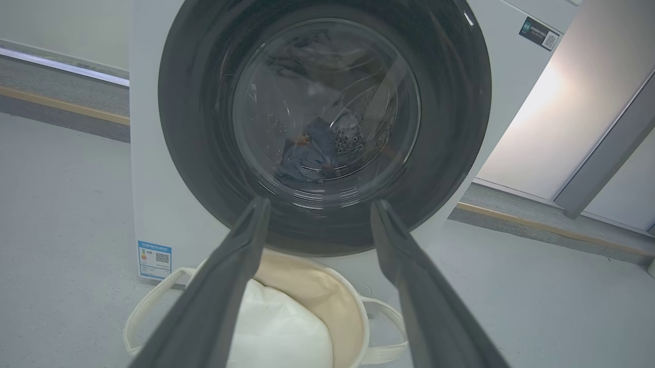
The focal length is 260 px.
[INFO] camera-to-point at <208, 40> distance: 33.4 centimetres
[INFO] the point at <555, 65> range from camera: 122.5 centimetres
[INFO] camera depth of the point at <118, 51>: 111.3 centimetres
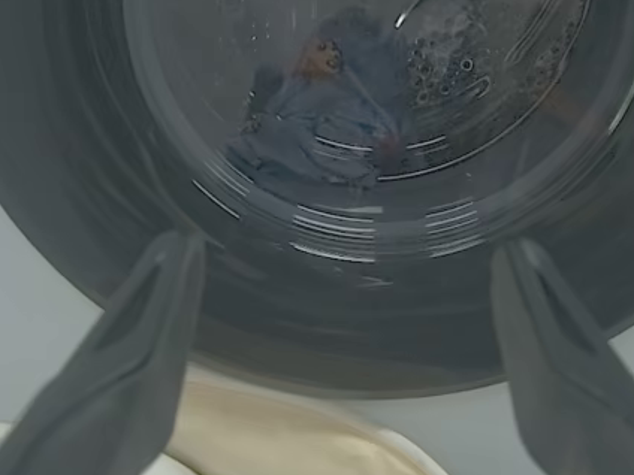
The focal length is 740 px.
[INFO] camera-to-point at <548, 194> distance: 48.0 centimetres
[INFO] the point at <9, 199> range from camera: 44.3 centimetres
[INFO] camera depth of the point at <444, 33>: 45.1 centimetres
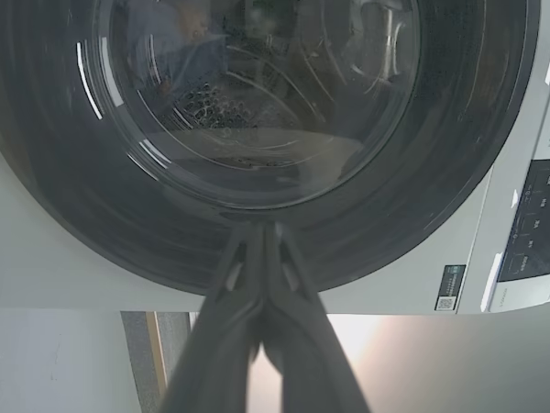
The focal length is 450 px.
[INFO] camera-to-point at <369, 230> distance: 46.1 centimetres
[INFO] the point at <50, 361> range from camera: 102.8 centimetres
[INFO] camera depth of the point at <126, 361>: 151.5 centimetres
